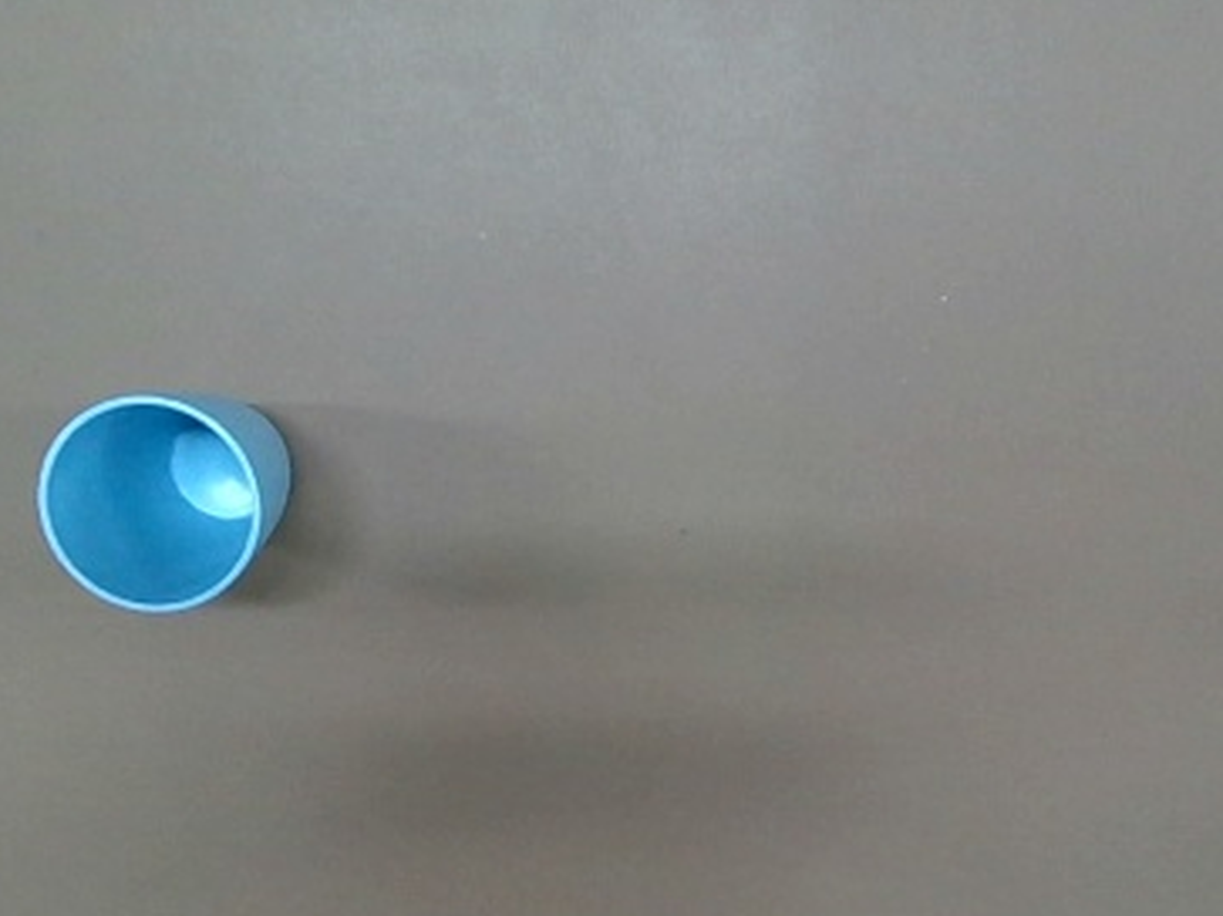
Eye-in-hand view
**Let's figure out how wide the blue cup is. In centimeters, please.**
Around 9.0 centimeters.

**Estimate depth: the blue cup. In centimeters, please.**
Around 53.8 centimeters.

